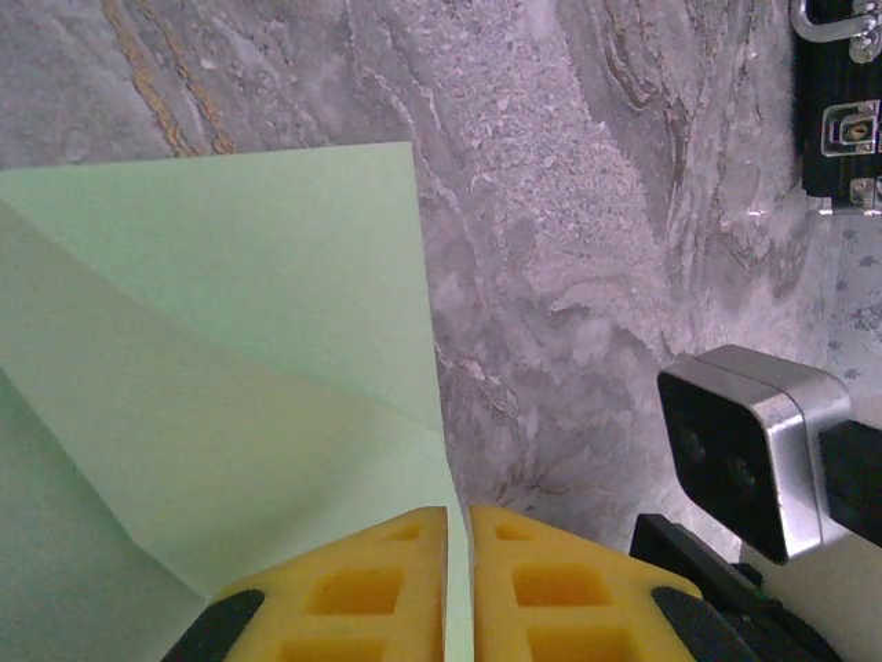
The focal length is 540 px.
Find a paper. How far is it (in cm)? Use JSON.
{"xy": [215, 337], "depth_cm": 8.2}
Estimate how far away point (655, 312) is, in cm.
20.4
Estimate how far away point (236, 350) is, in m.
0.084
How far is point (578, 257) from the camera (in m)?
0.158
